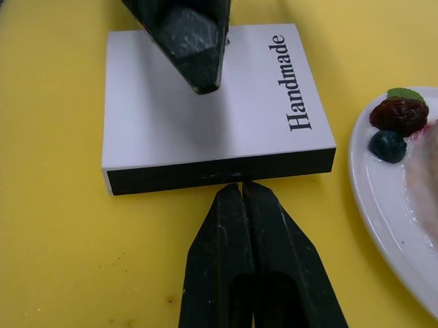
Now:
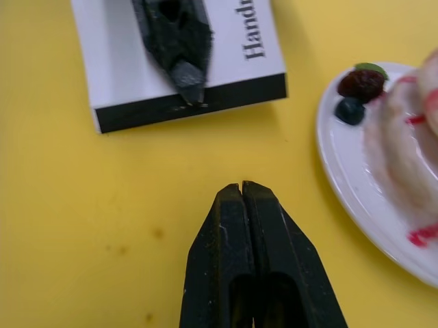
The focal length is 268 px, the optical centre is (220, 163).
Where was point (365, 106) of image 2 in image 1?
[406, 141]
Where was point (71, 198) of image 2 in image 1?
[71, 252]
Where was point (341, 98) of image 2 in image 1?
[376, 130]
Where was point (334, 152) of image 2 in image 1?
[371, 194]
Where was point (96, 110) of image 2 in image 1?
moved
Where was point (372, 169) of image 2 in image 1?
[420, 218]
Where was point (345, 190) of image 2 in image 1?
[387, 242]
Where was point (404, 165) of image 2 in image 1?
out of view
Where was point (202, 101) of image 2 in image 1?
moved
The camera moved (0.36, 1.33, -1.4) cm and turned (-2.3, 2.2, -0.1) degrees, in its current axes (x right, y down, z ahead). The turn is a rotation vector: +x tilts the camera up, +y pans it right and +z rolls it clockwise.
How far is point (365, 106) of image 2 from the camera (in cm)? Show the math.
Match in image 1: (406, 141)
Lens distortion: small
With the camera's turn undone = (406, 141) rotated by (2.3, -2.2, 0.1) degrees = (392, 131)
Parallax in x = 392 - 365 = 27 px
Pixels from centre = 392 - 220 = 172 px
Depth = (focal length * move right - pixels from centre * move ahead) / parallax = (268 * 0.36 - 172 * (-1.4)) / 27 = (96.48 - (-240.8)) / 27 = 337.28 / 27 = 12.5 cm
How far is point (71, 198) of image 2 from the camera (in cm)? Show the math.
Match in image 1: (71, 252)
Lens distortion: small
With the camera's turn undone = (71, 252) rotated by (2.3, -2.2, 0.1) degrees = (59, 242)
Parallax in y = 242 - 198 = 44 px
Pixels from centre = 242 - 163 = 79 px
Depth = (focal length * move down - pixels from centre * move ahead) / parallax = (268 * 1.33 - 79 * (-1.4)) / 44 = (356.44 - (-110.6)) / 44 = 467.04 / 44 = 10.6 cm
